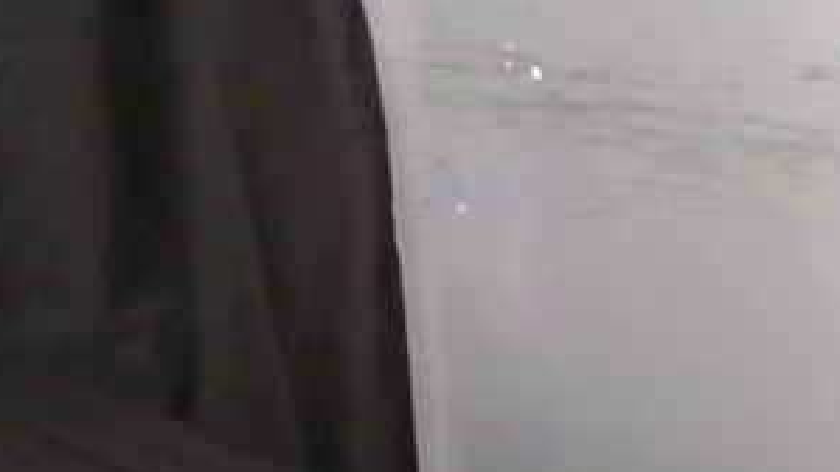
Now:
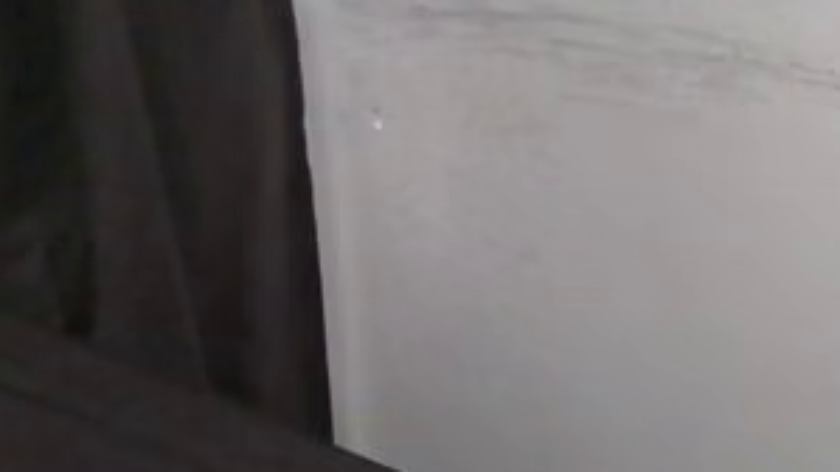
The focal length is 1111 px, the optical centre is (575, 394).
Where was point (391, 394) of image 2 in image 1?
[476, 462]
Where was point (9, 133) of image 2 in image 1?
[122, 228]
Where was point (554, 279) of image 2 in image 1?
[632, 354]
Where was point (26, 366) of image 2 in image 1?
[142, 451]
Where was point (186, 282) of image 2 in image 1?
[283, 360]
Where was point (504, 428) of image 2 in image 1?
out of view
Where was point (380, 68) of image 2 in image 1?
[464, 156]
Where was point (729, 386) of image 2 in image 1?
[804, 457]
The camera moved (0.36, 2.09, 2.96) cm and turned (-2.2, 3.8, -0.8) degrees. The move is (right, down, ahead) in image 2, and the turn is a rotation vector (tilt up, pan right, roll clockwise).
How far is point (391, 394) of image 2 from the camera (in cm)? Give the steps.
In image 1: (476, 462)
Lens distortion: small
Without the rotation = (476, 462) rotated by (2.2, -3.8, 0.8) degrees = (401, 418)
Shift in y = 418 − 394 = 24 px
Pixels from centre = 418 − 394 = 24 px
Depth = (focal length × move down − pixels from centre × move ahead) / shift = (1111 × 2.09 − 24 × 2.96) / 24 = (2321.99 − 71.04) / 24 = 2250.95 / 24 = 93.8 cm
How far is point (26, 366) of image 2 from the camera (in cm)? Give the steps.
In image 1: (142, 451)
Lens distortion: small
Without the rotation = (142, 451) rotated by (2.2, -3.8, 0.8) degrees = (55, 403)
Shift in y = 403 − 366 = 37 px
Pixels from centre = 403 − 394 = 9 px
Depth = (focal length × move down − pixels from centre × move ahead) / shift = (1111 × 2.09 − 9 × 2.96) / 37 = (2321.99 − 26.64) / 37 = 2295.35 / 37 = 62.0 cm
